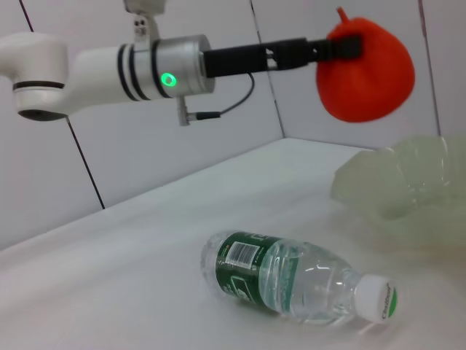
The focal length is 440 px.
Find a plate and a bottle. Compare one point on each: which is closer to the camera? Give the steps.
Plate: pixel (397, 183), depth ≈ 51.4 cm
Bottle: pixel (298, 277), depth ≈ 34.3 cm
Compare the depths: 34.3 < 51.4
Closer to the camera: bottle
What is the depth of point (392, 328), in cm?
32.6
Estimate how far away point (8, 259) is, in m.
0.71
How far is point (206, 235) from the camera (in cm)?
57.8
